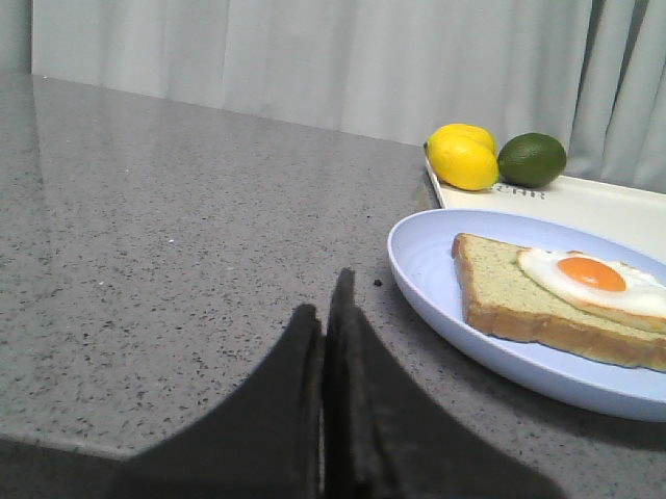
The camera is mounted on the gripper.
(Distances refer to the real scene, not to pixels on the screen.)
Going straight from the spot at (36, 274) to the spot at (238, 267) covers 0.112 m.
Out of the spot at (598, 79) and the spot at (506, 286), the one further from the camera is the spot at (598, 79).
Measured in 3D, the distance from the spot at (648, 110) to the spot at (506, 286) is 0.576 m.
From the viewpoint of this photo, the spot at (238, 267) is 0.330 m away.
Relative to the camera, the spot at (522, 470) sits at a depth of 0.061 m.
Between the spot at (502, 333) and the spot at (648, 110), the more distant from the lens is the spot at (648, 110).
